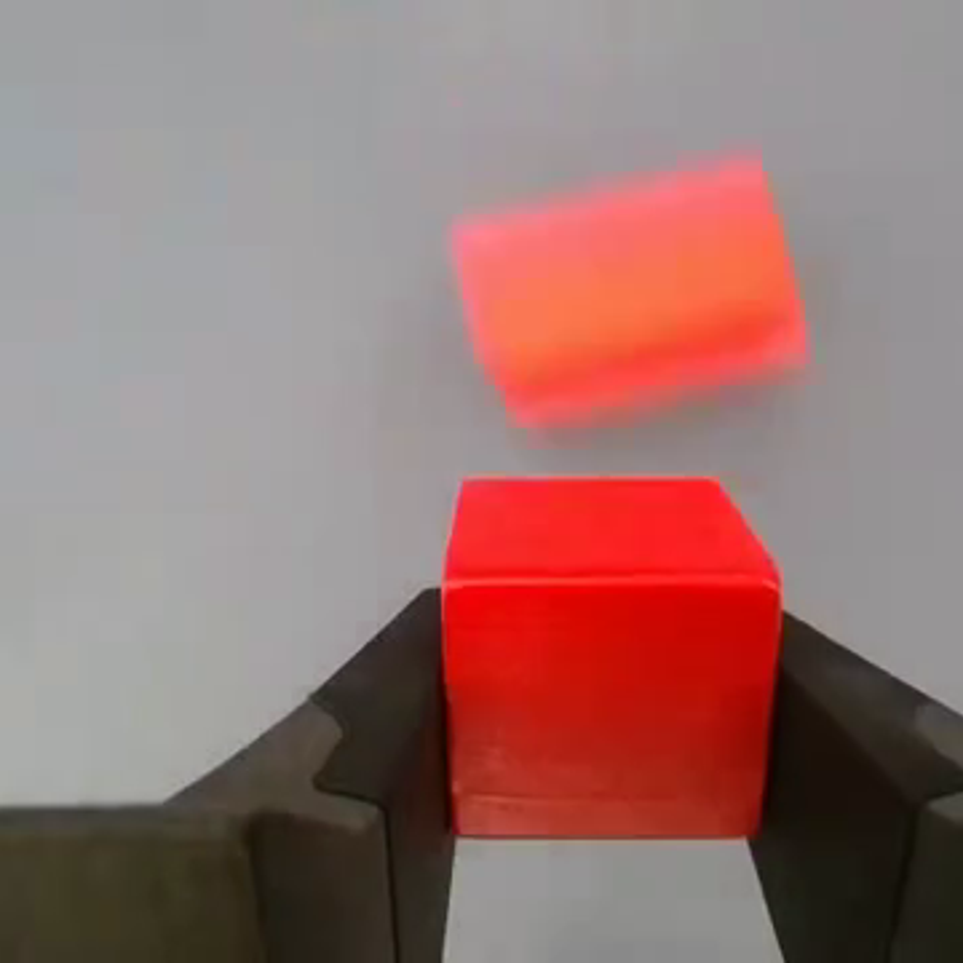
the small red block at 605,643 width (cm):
3.2
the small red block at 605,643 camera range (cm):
8.1
